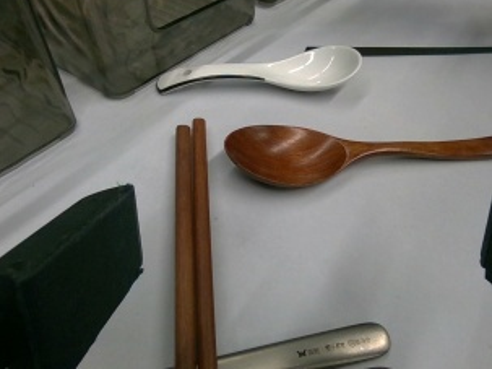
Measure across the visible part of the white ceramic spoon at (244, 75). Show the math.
Physical span: about 13.4 cm
Edges: (156, 85), (361, 64)
Span in the image = sqrt((361 - 156)^2 + (85 - 64)^2) = 206 px
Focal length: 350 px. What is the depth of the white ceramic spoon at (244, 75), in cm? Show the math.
Depth = focal length * physical span / span in the image = 350 * 13.4 / 206 = 22.8 cm
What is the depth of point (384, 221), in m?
0.18
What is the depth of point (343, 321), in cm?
14.6
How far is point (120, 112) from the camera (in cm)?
20.9
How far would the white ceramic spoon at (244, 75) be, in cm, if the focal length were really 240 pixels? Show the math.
Depth = focal length * physical span / span in the image = 240 * 13.4 / 206 = 15.6 cm
